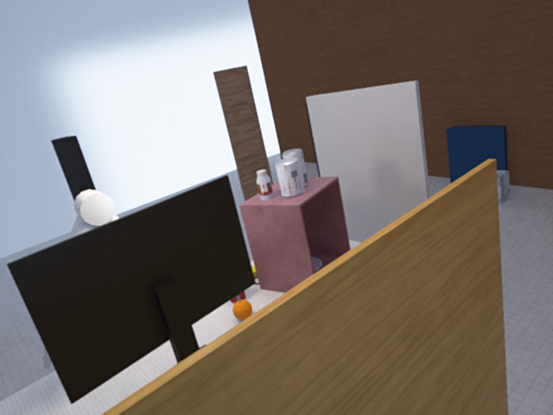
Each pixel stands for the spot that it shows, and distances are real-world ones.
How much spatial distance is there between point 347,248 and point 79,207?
0.881 meters

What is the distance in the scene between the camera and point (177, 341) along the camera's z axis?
0.967 metres

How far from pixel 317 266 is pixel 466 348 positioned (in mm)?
522

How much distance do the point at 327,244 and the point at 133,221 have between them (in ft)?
2.627

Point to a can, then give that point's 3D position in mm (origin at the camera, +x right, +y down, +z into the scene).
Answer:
(289, 177), at (41, -91, 1255)

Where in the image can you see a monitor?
(135,284)

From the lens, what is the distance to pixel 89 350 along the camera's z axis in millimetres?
852

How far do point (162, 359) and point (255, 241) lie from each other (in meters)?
0.445

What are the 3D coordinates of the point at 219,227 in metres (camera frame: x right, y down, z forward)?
(-0.146, 0.052, 1.058)

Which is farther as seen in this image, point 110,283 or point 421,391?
point 421,391

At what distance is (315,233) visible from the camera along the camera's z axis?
59.99 inches

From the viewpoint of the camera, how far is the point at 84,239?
0.827 m

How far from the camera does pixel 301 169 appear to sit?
133.7 cm

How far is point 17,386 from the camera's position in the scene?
2260mm

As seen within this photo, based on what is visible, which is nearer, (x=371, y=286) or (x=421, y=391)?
(x=371, y=286)

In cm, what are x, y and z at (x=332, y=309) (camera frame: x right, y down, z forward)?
(9.9, 18.2, 72.9)

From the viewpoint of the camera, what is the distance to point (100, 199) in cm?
108.1

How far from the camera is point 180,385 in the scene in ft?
1.781

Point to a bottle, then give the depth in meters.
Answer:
[264,185], 1.293 meters

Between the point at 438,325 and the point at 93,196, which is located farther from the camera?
the point at 93,196
